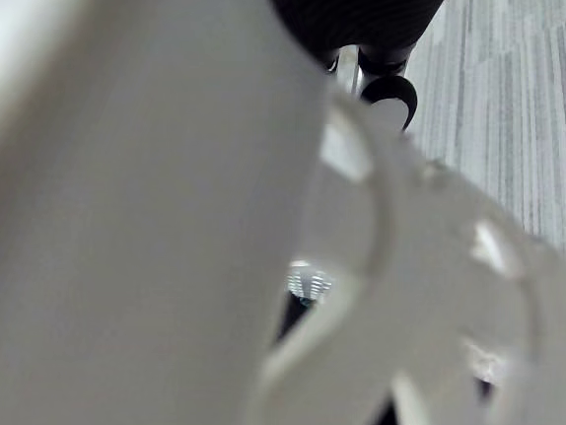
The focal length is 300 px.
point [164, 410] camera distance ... 51 mm.
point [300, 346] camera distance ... 61 mm.
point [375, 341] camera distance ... 65 mm.
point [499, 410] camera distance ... 128 mm.
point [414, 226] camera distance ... 85 mm.
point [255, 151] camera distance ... 63 mm.
